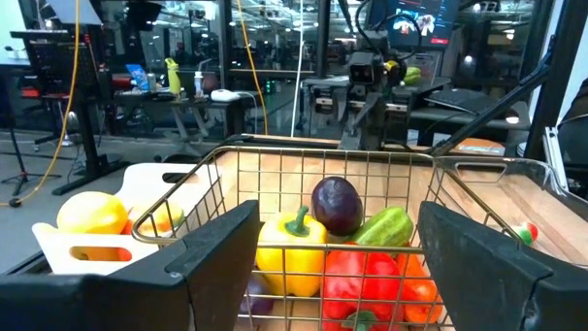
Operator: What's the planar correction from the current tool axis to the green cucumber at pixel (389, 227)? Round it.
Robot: Aligning the claw with the green cucumber at pixel (389, 227) in the end effector's frame takes 3 inches to the right and 6 inches down.
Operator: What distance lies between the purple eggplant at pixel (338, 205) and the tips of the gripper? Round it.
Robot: Estimated at 9 inches.
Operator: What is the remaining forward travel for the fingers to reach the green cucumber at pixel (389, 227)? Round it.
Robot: 8 inches or so.
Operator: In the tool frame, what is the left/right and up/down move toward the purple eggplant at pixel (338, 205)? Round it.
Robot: Move 1 inch to the right and 4 inches down.
